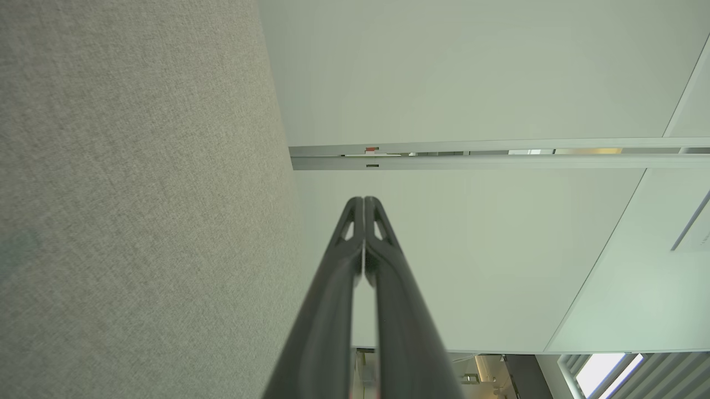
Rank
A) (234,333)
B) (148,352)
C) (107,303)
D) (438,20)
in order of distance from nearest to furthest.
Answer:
(107,303) < (148,352) < (234,333) < (438,20)

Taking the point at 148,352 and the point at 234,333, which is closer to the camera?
the point at 148,352

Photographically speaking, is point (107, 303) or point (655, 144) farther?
point (655, 144)

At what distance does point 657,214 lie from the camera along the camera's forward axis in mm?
768

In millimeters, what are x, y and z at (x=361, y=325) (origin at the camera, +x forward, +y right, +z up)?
(1120, 20, -567)

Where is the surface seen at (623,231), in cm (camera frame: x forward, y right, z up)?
(81.1, 83.6, -13.2)

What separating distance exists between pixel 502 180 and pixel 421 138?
0.265m

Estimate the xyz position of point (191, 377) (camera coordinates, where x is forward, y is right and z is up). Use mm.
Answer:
(202, -129, -147)

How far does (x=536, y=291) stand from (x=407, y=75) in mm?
904

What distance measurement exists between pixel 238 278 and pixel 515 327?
121.8 cm

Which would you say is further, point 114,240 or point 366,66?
point 366,66

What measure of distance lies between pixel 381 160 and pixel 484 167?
282 mm

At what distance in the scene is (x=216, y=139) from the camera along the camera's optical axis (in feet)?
0.777

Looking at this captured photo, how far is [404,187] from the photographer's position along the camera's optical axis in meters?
0.784

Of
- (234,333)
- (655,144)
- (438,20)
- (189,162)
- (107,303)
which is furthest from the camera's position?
(655,144)

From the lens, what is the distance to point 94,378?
0.442 ft

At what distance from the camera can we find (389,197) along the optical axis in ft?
2.641

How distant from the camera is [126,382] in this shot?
15.2 cm

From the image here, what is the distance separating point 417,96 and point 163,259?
61.4cm

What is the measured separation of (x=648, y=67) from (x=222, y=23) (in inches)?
34.40

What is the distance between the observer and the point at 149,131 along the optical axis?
0.560 ft

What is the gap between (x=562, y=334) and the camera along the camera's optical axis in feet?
3.625

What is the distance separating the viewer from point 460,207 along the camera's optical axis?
2.648 feet
